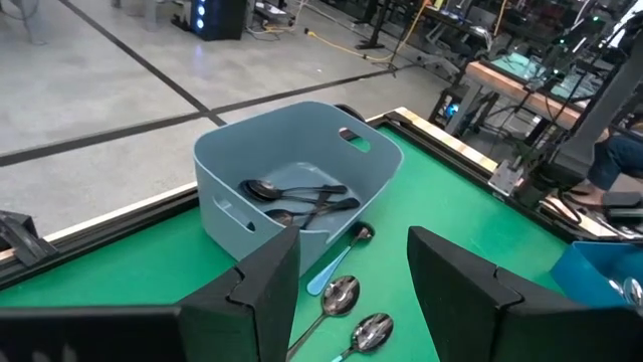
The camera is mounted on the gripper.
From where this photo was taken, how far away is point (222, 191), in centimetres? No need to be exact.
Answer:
32 cm.
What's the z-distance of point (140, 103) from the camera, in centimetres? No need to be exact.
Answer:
199 cm.
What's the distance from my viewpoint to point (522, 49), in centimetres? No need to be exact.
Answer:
380 cm.
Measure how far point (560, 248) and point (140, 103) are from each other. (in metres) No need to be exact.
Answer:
2.19 m.
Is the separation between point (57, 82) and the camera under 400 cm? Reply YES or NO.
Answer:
YES.
